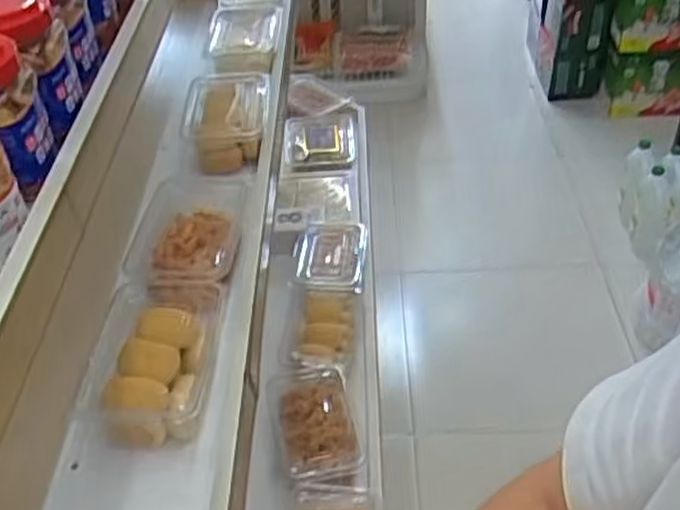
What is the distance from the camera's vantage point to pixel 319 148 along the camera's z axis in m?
1.81

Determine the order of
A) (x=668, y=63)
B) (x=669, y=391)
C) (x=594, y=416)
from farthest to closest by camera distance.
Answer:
(x=668, y=63) → (x=594, y=416) → (x=669, y=391)

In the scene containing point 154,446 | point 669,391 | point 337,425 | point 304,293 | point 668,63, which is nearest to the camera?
point 669,391

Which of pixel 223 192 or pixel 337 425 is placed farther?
pixel 337 425

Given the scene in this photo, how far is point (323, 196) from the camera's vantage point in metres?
1.73

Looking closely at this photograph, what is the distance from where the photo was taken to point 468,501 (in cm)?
188.7

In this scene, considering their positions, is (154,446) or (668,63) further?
(668,63)

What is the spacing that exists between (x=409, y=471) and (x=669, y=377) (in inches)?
61.62

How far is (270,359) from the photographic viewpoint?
4.403 feet

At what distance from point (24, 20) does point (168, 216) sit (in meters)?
0.43

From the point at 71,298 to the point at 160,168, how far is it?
0.28 meters

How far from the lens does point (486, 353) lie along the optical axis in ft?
7.08

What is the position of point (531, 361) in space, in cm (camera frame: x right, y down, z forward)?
(52.5, 29.3, 216.0)

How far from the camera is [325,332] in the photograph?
1426mm

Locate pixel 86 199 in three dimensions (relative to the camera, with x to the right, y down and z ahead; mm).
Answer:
(-248, -54, 748)

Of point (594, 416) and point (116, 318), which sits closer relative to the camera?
point (594, 416)

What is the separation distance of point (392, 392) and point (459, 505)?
351 mm

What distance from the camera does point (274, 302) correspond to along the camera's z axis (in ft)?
4.73

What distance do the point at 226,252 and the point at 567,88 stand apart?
1965 millimetres

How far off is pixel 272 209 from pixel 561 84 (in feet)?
4.74

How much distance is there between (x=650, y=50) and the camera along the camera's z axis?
2455mm

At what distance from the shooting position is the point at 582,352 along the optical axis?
7.018 feet

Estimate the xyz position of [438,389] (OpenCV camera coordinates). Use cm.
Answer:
(26.5, 36.4, 211.2)
